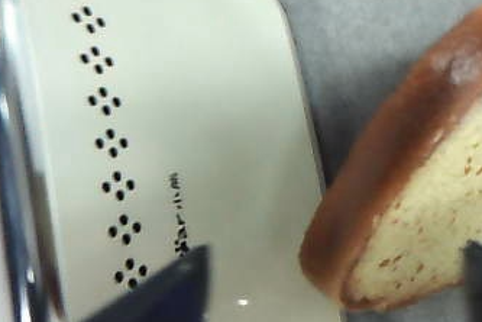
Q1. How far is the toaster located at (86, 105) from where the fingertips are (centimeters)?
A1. 11.3

